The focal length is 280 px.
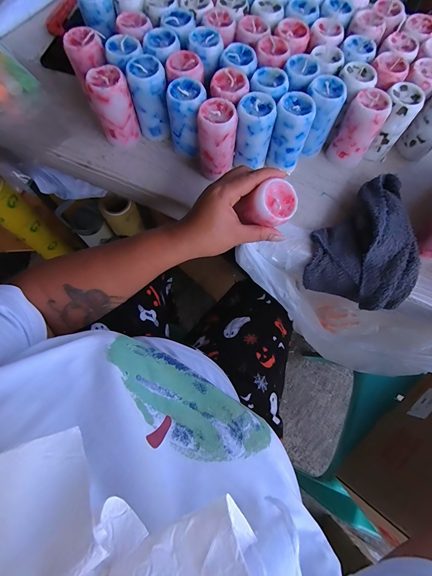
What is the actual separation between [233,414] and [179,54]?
0.449 metres

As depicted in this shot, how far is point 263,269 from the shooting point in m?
0.427

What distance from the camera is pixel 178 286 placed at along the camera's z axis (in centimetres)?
109.1

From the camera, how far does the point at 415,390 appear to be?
2.000 ft

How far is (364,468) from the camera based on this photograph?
0.515 m

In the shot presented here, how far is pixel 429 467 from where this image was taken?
1.410 ft

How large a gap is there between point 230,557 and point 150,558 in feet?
0.118

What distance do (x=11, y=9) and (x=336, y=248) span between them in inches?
27.33

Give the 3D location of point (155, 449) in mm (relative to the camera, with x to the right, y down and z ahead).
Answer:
(-43, 114, 199)

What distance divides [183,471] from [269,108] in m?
0.403

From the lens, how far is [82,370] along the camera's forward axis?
0.215 meters

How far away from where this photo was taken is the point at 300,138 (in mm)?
379

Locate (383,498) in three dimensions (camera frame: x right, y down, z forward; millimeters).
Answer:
(265, 333, 449)

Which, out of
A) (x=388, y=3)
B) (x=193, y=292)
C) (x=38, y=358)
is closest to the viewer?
(x=38, y=358)

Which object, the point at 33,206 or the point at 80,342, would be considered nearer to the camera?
the point at 80,342

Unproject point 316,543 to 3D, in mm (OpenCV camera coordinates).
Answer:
(71, 180, 200)

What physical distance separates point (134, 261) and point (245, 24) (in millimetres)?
390

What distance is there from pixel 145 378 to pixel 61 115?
1.559 feet

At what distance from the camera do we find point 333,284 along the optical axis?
41.3 cm

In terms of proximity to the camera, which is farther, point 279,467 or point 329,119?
point 329,119

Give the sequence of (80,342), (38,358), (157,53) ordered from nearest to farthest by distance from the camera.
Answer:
(38,358) < (80,342) < (157,53)

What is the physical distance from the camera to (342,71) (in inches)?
15.41

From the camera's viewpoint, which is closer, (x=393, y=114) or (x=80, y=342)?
(x=80, y=342)
